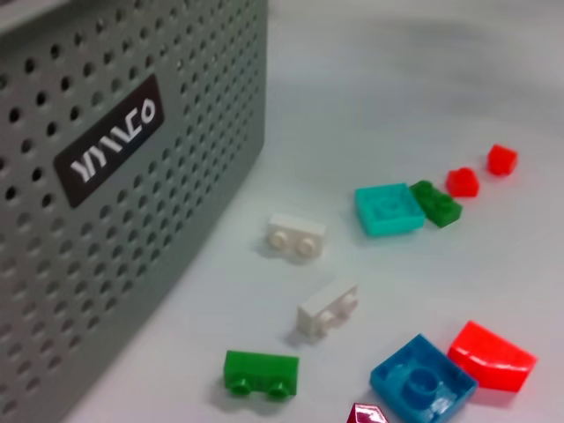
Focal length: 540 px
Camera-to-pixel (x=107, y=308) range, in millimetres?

219 mm

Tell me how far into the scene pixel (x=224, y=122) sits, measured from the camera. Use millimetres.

276 mm

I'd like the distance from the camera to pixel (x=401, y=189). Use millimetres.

324 mm

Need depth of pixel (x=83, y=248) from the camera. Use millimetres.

194 mm

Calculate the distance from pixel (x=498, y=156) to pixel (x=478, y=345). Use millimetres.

154 mm

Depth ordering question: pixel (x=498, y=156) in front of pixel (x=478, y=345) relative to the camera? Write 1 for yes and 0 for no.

0

